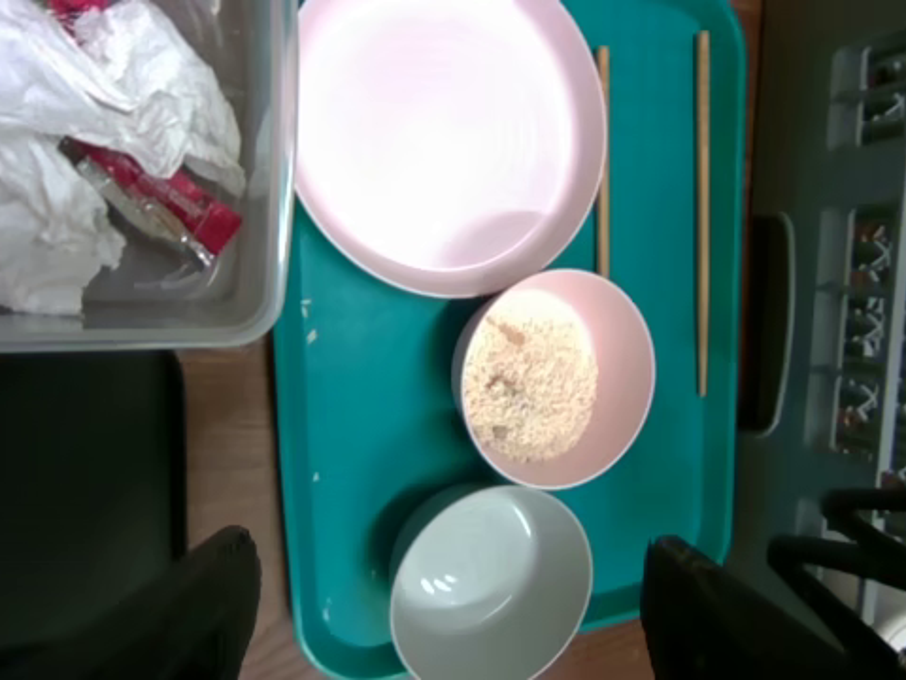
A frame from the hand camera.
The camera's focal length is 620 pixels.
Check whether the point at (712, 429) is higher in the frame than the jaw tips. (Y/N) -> Y.
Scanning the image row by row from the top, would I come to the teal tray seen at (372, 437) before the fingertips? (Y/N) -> Y.
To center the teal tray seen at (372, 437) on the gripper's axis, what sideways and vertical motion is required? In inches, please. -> Left by 2 in and down by 5 in.
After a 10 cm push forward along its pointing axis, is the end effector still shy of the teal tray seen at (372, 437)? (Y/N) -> Y.
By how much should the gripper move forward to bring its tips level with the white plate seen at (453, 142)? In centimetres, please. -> Approx. 29 cm.
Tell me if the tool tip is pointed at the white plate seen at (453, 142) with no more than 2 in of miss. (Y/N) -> Y.
